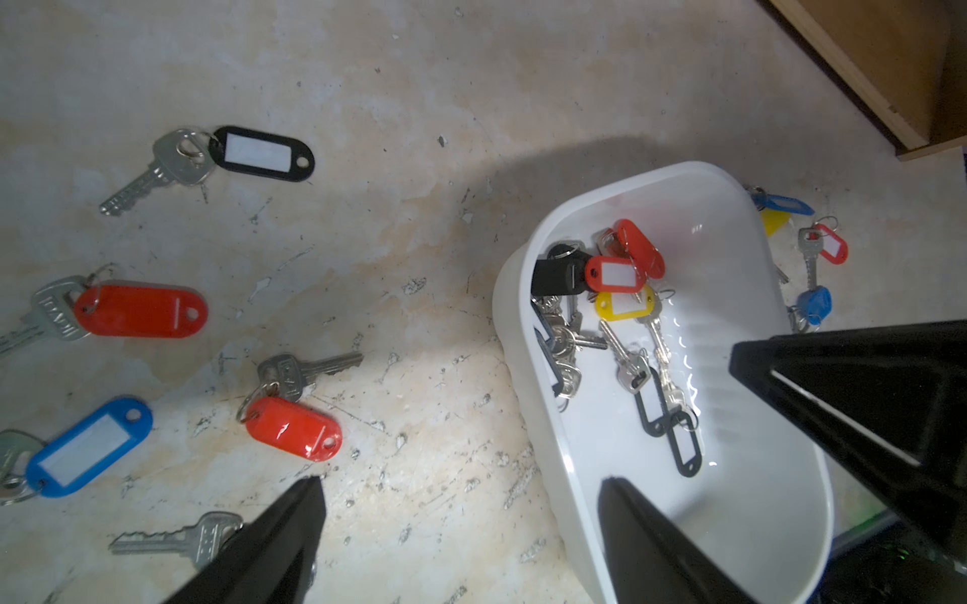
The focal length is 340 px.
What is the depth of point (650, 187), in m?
0.18
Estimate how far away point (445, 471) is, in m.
0.20
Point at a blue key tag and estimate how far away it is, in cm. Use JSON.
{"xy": [109, 433], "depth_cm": 15.3}
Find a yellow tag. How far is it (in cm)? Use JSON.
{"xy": [616, 307], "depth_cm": 23.1}
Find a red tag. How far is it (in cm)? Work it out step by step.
Position in the image: (132, 311)
Edges: (139, 336), (142, 286)
Apparent span = sqrt((142 - 139)^2 + (336 - 286)^2) = 50 px
True span: about 2.2 cm
Depth = focal length * true span / apparent span = 340 * 2.2 / 50 = 15.0 cm
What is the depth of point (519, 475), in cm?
21.2
